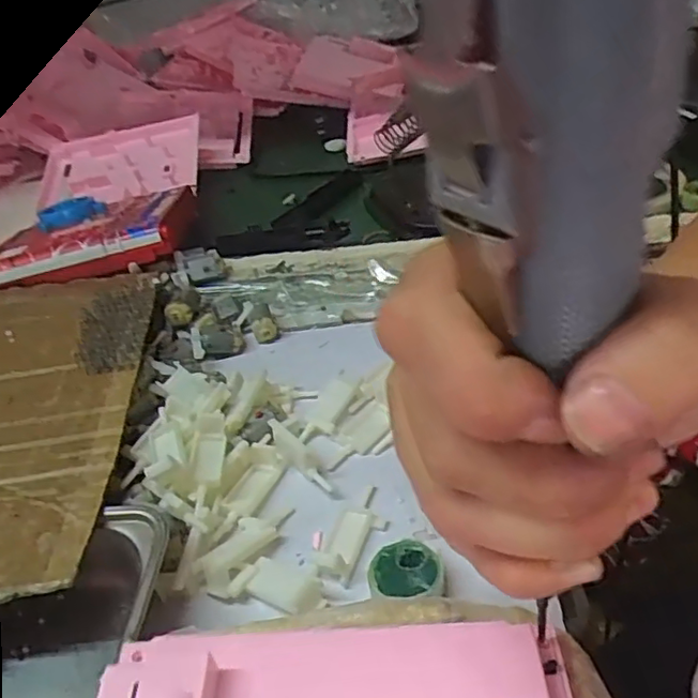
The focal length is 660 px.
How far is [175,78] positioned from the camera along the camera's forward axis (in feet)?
2.649

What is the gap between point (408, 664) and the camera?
8.72 inches

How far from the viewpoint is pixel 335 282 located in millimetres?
491

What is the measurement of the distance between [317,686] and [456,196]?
0.580 feet

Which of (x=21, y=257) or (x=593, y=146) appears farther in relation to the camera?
(x=21, y=257)

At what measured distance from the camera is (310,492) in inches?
14.05

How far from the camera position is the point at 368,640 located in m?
0.231

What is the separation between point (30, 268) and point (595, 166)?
1.513ft

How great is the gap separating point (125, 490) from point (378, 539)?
0.138 metres

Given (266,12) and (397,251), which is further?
(266,12)

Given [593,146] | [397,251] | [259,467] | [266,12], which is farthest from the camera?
[266,12]

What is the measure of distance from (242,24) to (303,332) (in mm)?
581

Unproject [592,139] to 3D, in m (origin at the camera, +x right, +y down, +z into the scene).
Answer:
(0.040, -0.034, 0.108)

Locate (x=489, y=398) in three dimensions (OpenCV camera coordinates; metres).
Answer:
(0.028, 0.010, 0.130)

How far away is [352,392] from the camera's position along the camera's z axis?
0.397 metres

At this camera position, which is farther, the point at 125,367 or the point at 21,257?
the point at 21,257

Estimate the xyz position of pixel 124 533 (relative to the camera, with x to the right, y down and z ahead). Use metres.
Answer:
(-0.106, 0.087, 0.311)

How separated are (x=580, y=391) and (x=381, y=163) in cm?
56.0

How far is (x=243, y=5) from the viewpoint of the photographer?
2.916 ft

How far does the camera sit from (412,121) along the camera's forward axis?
544mm

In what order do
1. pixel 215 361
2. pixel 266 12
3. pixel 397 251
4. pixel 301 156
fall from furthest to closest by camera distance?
pixel 266 12
pixel 301 156
pixel 397 251
pixel 215 361

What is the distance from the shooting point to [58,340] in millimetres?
426

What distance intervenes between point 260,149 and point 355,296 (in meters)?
0.323
